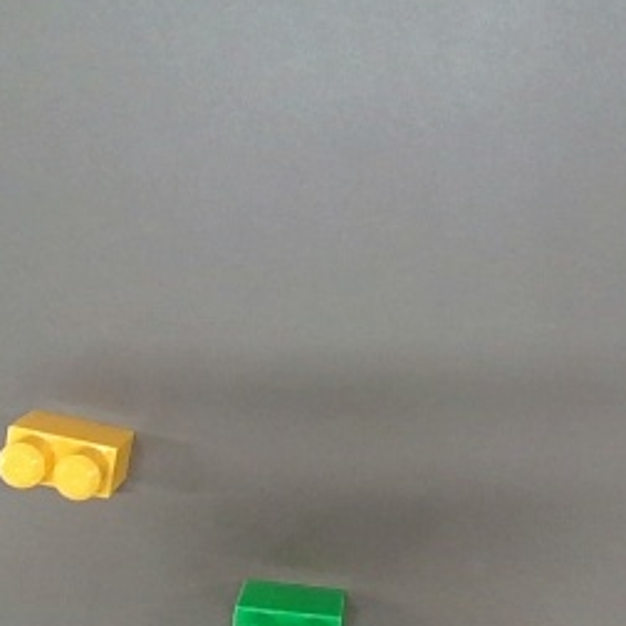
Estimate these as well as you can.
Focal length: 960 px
the yellow block at (75, 456) width, estimated:
7 cm.
dist the yellow block at (75, 456) to the green two-stud brick at (285, 622):
15 cm.
